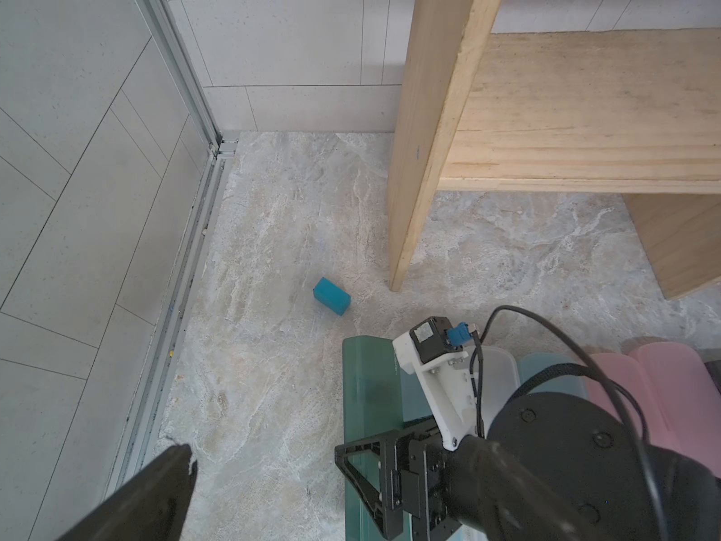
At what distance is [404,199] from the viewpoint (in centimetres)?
35.8

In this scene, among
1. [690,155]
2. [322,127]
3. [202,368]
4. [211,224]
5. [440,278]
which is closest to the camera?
[690,155]

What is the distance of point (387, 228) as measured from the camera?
0.497 meters

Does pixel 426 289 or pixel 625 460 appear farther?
pixel 426 289

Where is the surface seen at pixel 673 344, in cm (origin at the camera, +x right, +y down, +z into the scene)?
(40.0, 9.0, 42.3)

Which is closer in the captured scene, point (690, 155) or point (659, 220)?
point (690, 155)

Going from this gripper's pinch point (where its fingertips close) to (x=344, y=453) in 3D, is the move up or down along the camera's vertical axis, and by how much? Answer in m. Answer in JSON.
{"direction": "down", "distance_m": 0.091}

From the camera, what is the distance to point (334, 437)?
1.185 feet

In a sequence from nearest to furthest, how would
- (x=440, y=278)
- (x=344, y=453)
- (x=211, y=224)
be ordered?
(x=344, y=453), (x=440, y=278), (x=211, y=224)

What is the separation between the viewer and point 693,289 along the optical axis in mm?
427

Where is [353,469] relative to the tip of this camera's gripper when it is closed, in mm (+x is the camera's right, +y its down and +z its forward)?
(1, 98, 149)

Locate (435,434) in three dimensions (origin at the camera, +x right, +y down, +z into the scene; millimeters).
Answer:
(55, 115, 227)

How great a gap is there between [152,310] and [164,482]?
0.457 m

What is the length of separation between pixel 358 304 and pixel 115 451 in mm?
383

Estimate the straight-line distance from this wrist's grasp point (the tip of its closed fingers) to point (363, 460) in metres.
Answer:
0.188

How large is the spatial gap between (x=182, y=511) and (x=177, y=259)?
485 millimetres

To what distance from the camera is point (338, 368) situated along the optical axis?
397 millimetres

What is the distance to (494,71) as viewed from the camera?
1.078 ft

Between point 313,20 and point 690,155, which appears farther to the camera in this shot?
point 313,20

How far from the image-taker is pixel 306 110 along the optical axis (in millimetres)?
578

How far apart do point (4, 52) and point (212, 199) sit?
0.967ft

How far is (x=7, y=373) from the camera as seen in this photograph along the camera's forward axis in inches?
9.89

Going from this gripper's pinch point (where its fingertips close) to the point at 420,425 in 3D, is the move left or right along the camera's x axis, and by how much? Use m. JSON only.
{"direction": "right", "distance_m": 0.053}

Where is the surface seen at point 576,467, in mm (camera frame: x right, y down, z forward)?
(96, 83, 141)

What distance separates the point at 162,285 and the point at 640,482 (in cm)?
54.8

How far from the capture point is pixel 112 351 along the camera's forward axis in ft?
1.221

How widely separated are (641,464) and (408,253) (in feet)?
0.851
